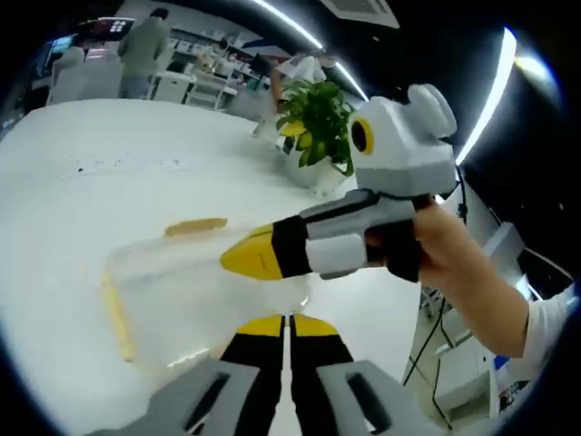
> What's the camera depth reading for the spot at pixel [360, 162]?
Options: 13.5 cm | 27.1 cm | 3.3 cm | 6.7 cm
13.5 cm
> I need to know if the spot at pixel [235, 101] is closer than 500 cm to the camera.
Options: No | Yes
Yes
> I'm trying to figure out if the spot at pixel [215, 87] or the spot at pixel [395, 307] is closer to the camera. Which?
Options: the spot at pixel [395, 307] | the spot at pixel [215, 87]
the spot at pixel [395, 307]
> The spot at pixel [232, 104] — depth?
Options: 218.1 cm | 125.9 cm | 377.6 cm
218.1 cm
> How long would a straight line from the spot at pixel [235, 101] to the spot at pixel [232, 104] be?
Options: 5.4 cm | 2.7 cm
5.4 cm
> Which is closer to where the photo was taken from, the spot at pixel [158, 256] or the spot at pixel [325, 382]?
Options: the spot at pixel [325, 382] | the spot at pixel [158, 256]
the spot at pixel [325, 382]
